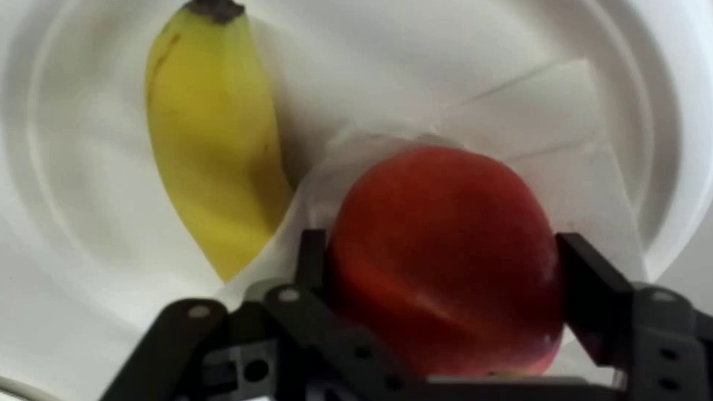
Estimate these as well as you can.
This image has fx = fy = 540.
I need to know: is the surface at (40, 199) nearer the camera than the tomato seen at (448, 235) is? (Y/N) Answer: N
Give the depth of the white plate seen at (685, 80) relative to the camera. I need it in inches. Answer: 5.5
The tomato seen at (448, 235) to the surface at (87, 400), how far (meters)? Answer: 0.262
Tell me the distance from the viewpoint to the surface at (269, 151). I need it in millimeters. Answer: 149
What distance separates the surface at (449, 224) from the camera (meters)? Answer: 0.144
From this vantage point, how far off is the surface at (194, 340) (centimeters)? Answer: 10.2
